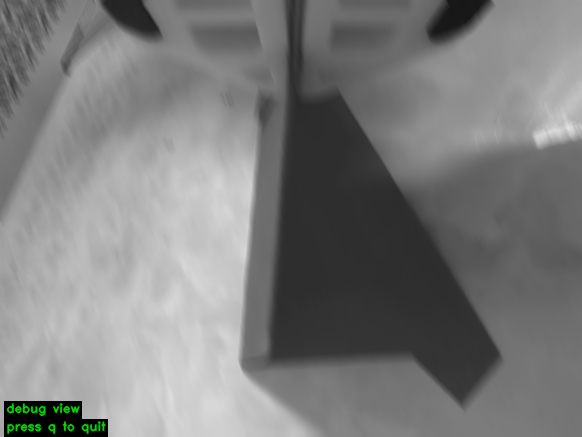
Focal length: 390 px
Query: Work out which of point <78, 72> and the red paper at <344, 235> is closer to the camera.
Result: red paper at <344, 235>
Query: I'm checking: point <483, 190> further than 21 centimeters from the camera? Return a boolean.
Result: false
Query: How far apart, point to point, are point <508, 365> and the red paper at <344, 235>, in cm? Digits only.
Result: 5.3
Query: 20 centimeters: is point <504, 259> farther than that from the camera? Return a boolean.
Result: false
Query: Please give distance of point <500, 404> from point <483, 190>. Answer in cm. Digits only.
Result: 4.9
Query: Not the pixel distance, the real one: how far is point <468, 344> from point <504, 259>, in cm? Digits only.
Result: 2.1
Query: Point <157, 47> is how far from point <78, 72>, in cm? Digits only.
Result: 57.4
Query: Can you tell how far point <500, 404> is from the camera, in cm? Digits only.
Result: 7.9
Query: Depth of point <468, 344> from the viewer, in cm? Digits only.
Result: 8.6
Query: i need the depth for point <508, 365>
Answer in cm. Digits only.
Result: 8.0
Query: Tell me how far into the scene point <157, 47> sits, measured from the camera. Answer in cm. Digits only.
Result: 6.8
